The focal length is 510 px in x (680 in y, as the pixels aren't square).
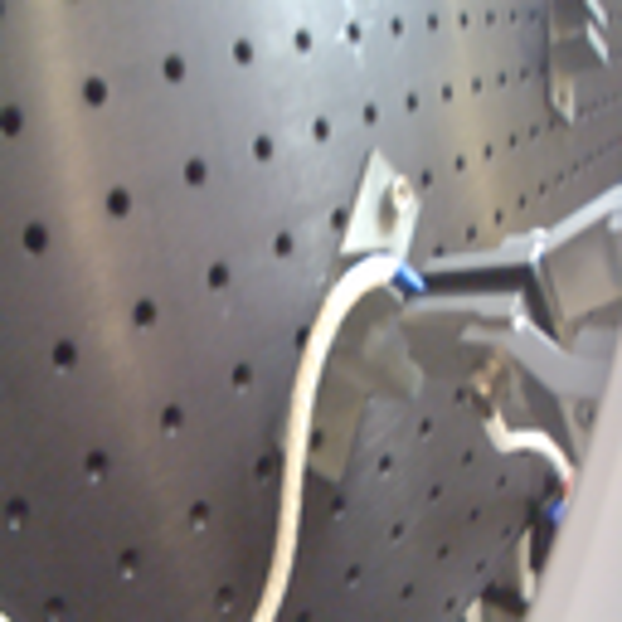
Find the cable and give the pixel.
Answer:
(303,439)

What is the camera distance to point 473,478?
0.23m

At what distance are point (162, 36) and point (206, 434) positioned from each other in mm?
92

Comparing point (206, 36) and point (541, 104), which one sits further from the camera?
point (541, 104)

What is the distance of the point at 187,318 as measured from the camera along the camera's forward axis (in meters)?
0.15

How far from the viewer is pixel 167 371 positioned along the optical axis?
0.14m

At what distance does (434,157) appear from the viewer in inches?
8.37

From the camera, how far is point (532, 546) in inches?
11.34

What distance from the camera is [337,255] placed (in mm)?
179

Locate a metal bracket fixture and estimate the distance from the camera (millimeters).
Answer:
(376, 206), 188 millimeters

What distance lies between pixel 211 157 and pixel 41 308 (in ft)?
0.20

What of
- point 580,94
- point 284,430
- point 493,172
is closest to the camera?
point 284,430

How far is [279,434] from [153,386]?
4.5 centimetres

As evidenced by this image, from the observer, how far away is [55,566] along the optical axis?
0.12 meters

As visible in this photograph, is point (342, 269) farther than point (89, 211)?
Yes

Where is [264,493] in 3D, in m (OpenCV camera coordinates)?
(-0.017, 0.045, 0.166)

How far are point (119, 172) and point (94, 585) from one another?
0.09 metres

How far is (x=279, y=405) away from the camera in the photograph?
0.552 ft

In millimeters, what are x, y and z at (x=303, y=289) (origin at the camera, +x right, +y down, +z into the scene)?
(-4, -7, 173)
